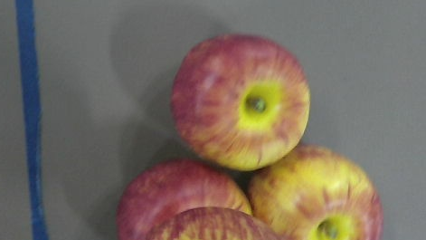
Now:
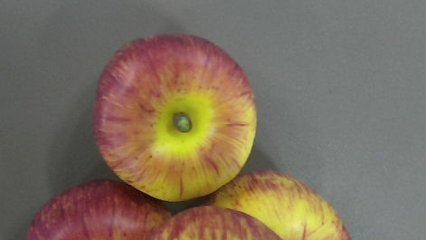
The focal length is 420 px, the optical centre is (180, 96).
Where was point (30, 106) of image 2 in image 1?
[105, 100]
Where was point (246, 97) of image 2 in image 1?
[304, 82]
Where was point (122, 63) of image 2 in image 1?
[211, 59]
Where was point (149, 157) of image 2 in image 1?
[236, 132]
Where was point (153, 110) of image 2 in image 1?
[238, 95]
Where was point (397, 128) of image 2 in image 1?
[393, 105]
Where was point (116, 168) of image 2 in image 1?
[209, 143]
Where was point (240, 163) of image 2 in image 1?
[300, 135]
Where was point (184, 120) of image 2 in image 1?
[260, 102]
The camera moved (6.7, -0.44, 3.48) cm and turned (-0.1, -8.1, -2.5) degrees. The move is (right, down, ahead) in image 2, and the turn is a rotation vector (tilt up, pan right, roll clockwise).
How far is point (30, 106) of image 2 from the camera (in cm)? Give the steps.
In image 1: (105, 100)
Lens distortion: small
With the camera's turn undone = (105, 100) rotated by (0.1, 8.1, 2.5) degrees = (165, 97)
Disparity in x = 165 - 30 = 135 px
Pixels from centre = 165 - 180 = -15 px
Depth = (focal length * move right - pixels from centre * move ahead) / disparity = (420 * 6.7 - (-15) * 3.48) / 135 = (2814 - (-52.2)) / 135 = 2866.2 / 135 = 21.2 cm
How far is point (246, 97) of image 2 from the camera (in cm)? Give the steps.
In image 1: (304, 82)
Lens distortion: small
With the camera's turn undone = (304, 82) rotated by (0.1, 8.1, 2.5) degrees = (372, 88)
Disparity in x = 372 - 246 = 126 px
Pixels from centre = 372 - 180 = 192 px
Depth = (focal length * move right - pixels from centre * move ahead) / disparity = (420 * 6.7 - 192 * 3.48) / 126 = (2814 - 668.16) / 126 = 2145.84 / 126 = 17.0 cm
